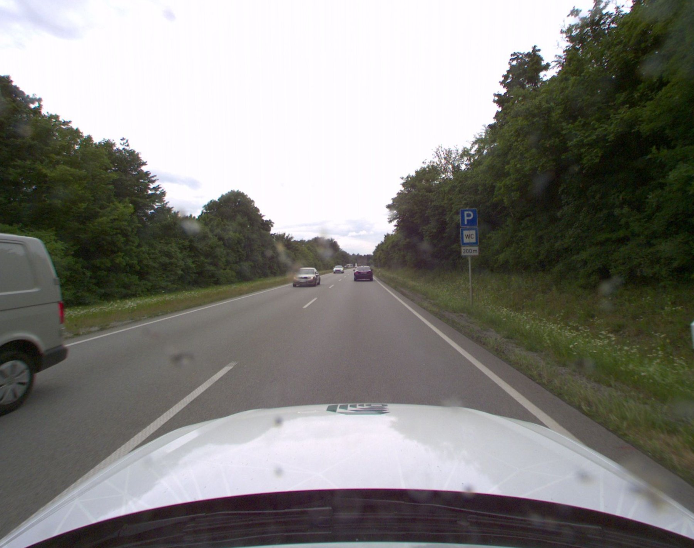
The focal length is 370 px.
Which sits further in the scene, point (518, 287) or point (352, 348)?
point (518, 287)

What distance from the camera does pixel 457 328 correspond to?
8913mm

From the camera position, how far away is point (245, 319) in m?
11.0

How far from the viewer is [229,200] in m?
62.2

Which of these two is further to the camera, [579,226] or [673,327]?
[579,226]

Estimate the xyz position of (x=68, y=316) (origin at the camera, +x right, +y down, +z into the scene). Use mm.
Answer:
(-3576, 536, 4871)

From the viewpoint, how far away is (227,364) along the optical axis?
236 inches

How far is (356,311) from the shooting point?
40.6 ft

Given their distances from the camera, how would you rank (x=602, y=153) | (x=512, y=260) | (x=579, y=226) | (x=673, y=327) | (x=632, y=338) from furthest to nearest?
(x=512, y=260)
(x=579, y=226)
(x=602, y=153)
(x=632, y=338)
(x=673, y=327)

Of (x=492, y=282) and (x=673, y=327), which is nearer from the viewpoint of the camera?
(x=673, y=327)

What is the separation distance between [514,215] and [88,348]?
60.3 feet

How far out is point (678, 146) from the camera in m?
7.97

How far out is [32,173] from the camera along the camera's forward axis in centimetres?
2188

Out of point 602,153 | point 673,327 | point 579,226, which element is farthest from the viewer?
point 579,226

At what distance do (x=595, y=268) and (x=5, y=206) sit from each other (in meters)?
28.0

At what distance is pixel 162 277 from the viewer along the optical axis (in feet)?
97.8

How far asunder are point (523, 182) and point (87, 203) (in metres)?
24.6

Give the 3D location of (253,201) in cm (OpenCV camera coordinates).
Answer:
(-1646, -1259, 6563)

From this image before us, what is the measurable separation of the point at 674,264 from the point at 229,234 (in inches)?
1791

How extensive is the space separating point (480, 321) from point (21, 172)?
967 inches

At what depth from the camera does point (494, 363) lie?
5684 millimetres

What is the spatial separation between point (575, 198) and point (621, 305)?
3.93 m

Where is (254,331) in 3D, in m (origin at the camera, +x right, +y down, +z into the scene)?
(-2.19, 1.34, 8.92)
